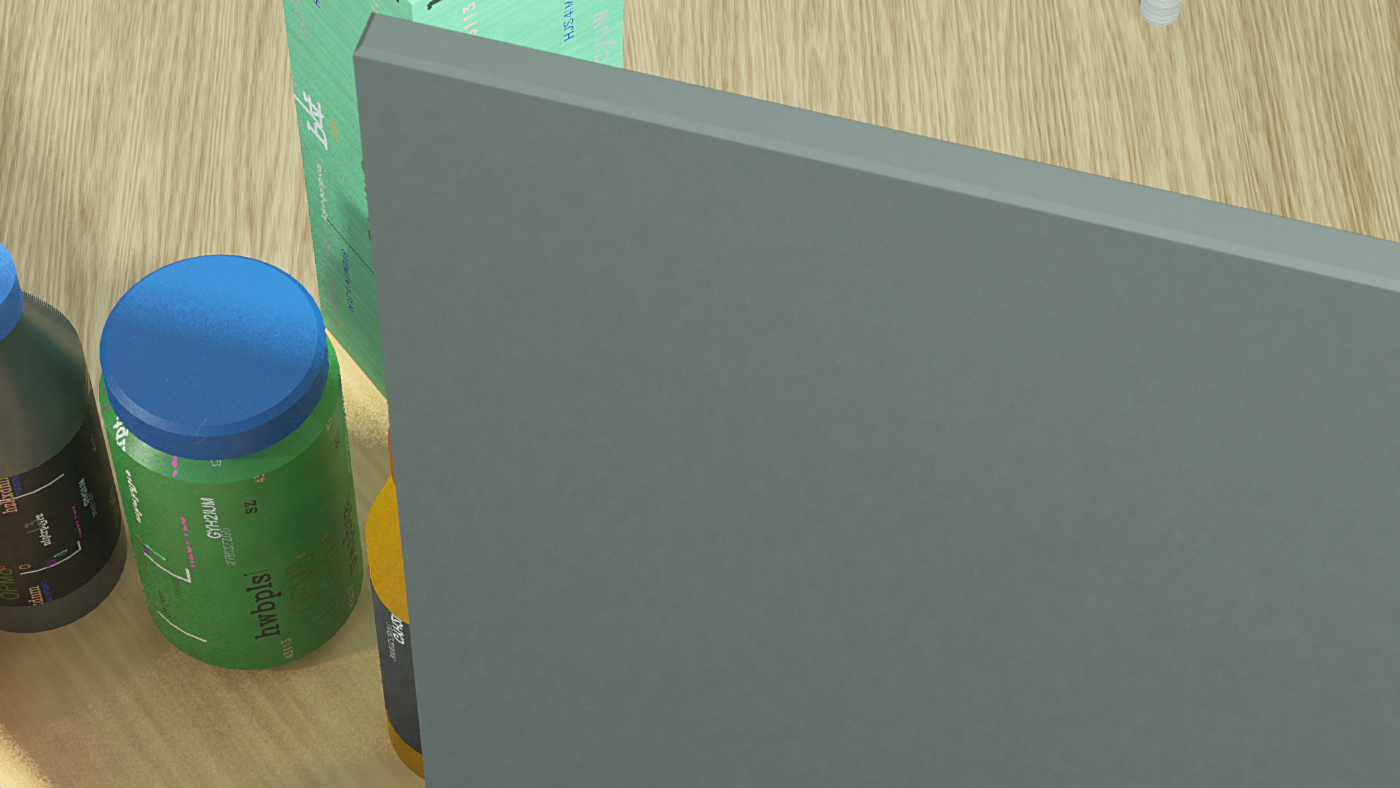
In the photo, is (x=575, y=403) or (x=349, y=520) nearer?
(x=575, y=403)

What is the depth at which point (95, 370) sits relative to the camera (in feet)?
6.573

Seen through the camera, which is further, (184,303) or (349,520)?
(349,520)

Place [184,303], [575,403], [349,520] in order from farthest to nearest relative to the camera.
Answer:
[349,520] → [184,303] → [575,403]

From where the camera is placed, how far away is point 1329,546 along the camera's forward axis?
447 mm

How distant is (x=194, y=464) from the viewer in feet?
2.652

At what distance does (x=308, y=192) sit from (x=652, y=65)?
4.156 ft

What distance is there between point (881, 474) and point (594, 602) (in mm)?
73

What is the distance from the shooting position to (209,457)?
80.3cm

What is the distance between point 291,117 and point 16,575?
128.0 centimetres

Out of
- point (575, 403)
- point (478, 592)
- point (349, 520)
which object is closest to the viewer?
point (575, 403)

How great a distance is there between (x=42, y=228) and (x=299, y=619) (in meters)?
1.249

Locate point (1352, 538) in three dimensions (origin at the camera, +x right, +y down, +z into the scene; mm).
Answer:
(93, 21, 444)

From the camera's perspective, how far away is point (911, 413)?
1.472 ft

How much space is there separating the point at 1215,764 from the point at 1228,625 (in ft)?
0.138

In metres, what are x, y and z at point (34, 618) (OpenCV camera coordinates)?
(-0.191, 0.064, 0.894)

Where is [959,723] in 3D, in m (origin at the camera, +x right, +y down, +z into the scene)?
(0.043, 0.055, 0.516)

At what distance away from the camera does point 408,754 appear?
87.1cm

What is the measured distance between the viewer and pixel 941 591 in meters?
0.485

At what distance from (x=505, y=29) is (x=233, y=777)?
0.231 metres

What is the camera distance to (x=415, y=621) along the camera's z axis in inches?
21.17

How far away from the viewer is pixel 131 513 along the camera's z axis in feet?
2.774

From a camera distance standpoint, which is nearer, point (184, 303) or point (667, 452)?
point (667, 452)
